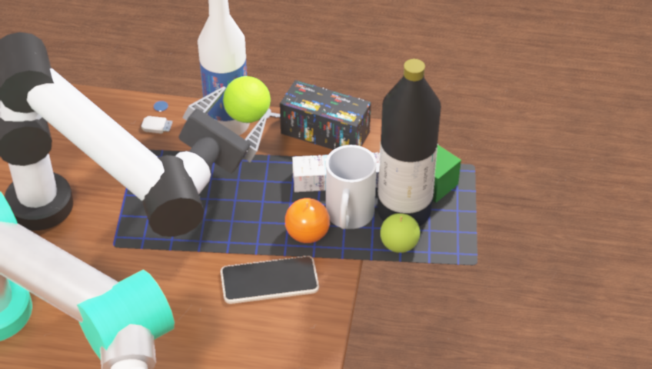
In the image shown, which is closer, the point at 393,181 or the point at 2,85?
the point at 2,85

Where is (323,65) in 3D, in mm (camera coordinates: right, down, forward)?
(-7, -328, 3441)

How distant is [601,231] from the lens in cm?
303.2

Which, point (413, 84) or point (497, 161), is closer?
point (413, 84)

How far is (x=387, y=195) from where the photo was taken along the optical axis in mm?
1964

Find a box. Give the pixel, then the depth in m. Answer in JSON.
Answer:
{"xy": [324, 116], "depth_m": 2.077}

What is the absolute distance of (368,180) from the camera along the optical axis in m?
1.936

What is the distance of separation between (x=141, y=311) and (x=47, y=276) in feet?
0.450

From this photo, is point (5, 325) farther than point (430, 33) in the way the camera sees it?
No

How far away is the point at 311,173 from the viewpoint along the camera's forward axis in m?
2.034

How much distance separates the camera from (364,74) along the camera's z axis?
3418 millimetres

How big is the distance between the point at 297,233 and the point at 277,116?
30.5 centimetres

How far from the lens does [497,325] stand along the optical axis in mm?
2839

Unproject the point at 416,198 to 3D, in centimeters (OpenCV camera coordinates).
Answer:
(14.1, 2.2, 195.2)

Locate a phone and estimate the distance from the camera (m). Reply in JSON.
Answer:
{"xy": [269, 279], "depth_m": 1.924}

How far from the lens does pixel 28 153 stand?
1.884 m

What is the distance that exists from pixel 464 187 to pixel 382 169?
0.193 metres

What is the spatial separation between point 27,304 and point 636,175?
180.0cm

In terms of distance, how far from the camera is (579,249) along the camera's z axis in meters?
2.993
